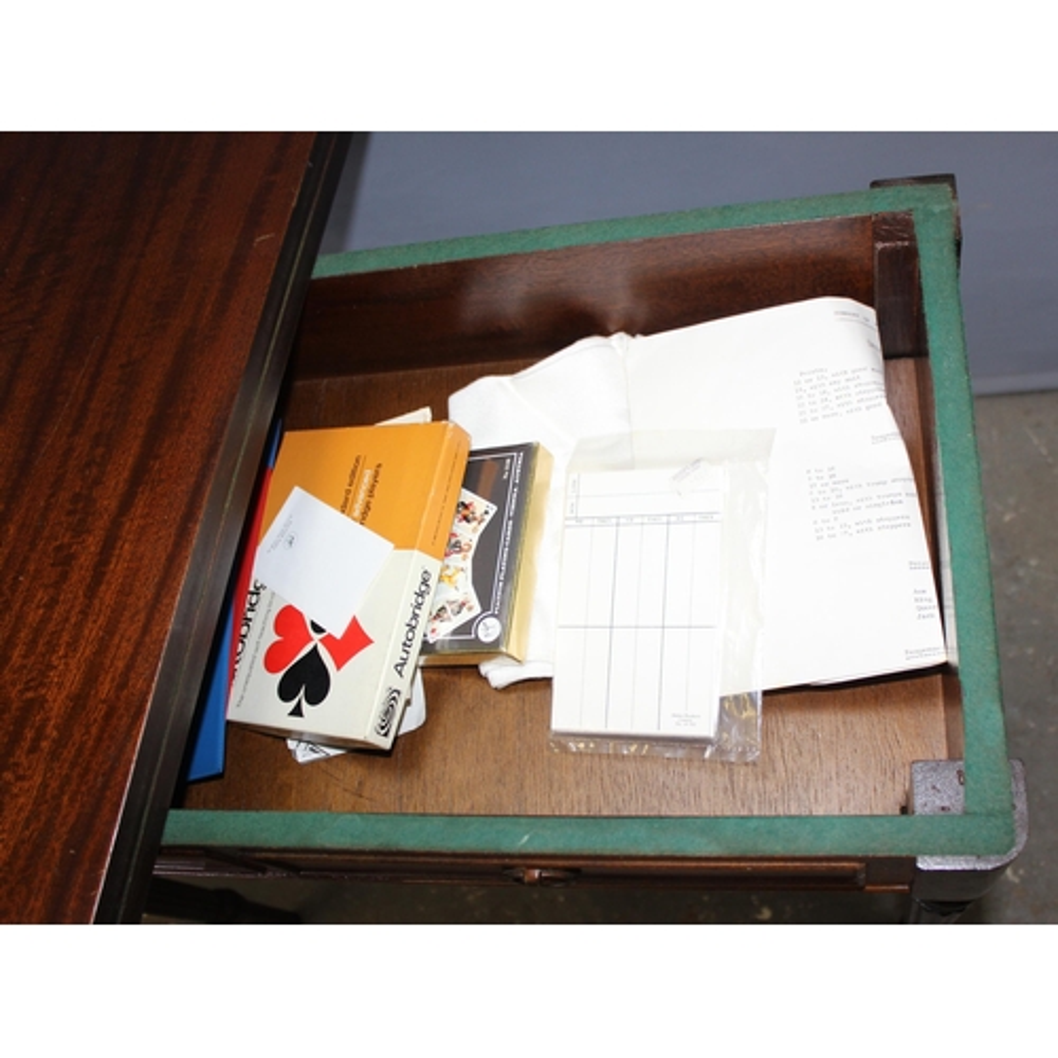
the wooden drawer at pixel <504, 735> - width: 16.9 inches
